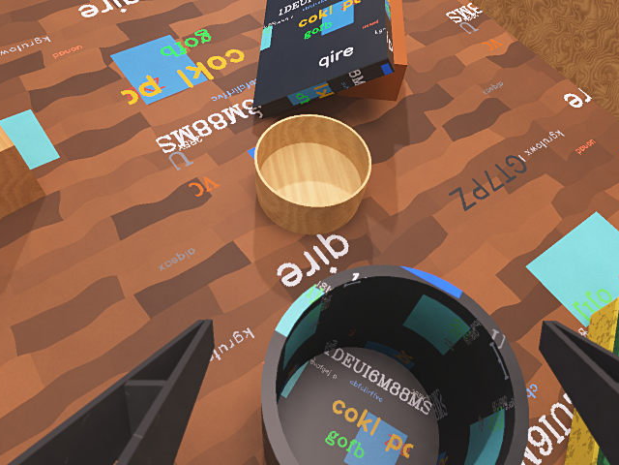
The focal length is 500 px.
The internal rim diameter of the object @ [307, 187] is 50 mm.
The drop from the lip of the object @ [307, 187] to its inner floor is 18 mm.
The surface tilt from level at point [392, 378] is 0 degrees.
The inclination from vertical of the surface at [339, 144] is 2 degrees.
